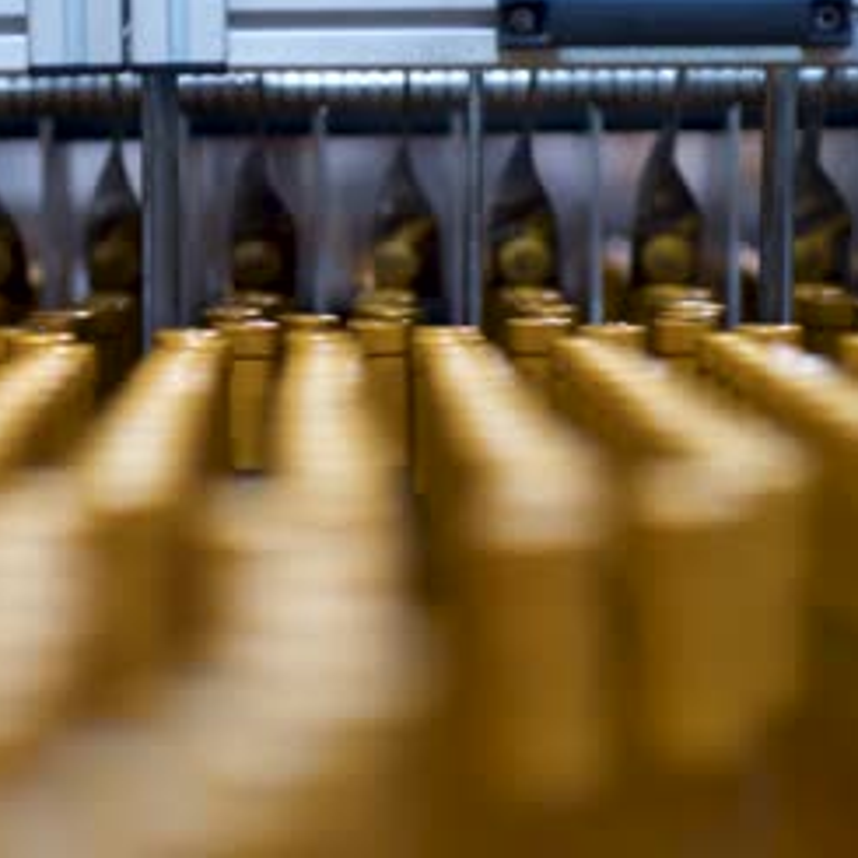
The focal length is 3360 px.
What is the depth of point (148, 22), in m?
1.87
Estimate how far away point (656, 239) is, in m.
2.44
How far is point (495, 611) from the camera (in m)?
1.12
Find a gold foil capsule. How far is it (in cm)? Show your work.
Pixel: (250, 390)
Opposite edges: (246, 471), (253, 320)
Size in pixels = √((253 - 246)² + (471 - 320)²) = 151 px
Actual size ≈ 7.5 cm
Distance from the camera = focal length × actual size / size in pixels = 3360 × 7.5 / 151 = 166.9 cm
